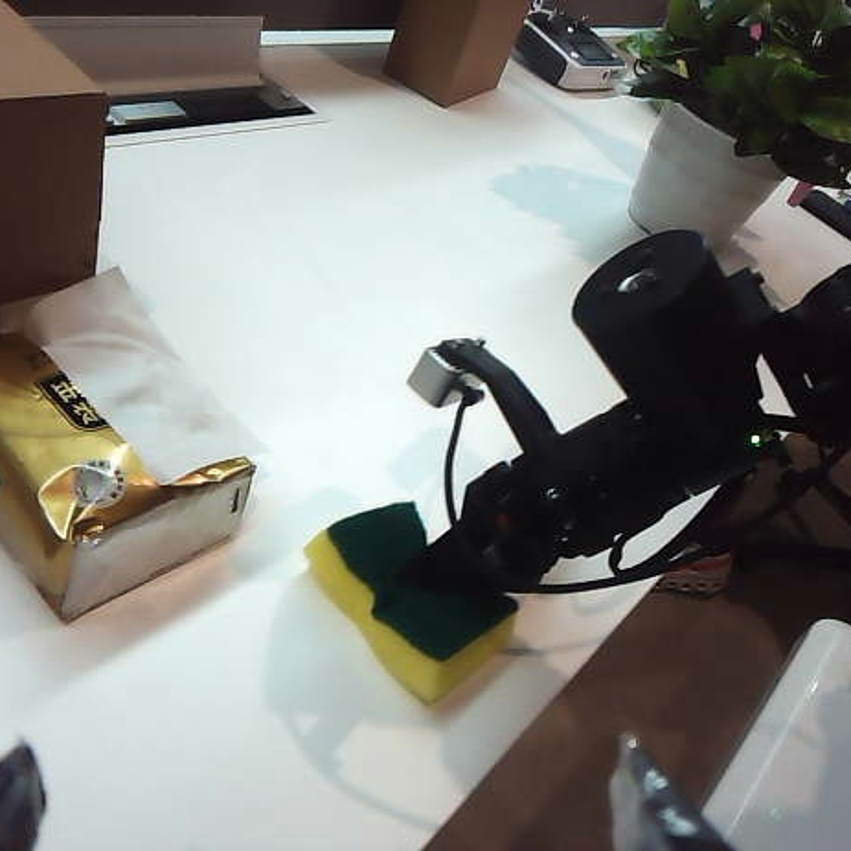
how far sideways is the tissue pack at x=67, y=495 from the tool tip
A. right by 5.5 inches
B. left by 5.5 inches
B
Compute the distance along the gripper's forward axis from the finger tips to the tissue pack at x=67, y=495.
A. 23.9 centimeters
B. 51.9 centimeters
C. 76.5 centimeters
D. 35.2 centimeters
A
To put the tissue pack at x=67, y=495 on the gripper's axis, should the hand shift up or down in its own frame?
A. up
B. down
B
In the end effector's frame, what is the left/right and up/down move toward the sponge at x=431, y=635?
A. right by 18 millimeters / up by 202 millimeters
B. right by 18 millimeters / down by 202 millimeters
B
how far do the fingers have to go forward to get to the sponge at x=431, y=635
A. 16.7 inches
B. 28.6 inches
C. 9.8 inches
C
